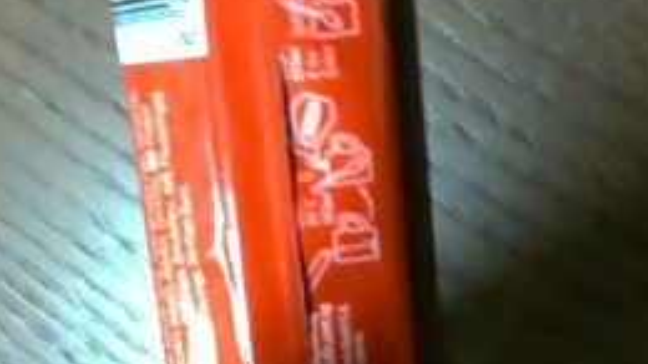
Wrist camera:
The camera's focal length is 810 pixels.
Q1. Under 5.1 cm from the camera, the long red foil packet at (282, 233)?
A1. nope

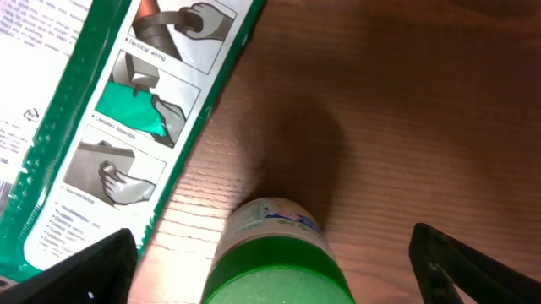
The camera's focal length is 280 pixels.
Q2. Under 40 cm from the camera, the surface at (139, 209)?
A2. yep

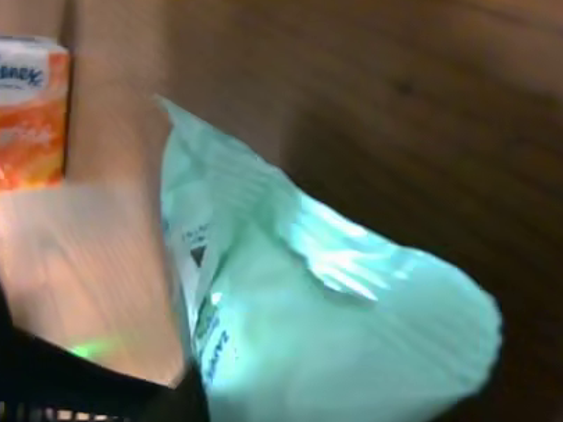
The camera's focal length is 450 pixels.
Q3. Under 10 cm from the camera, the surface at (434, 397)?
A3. yep

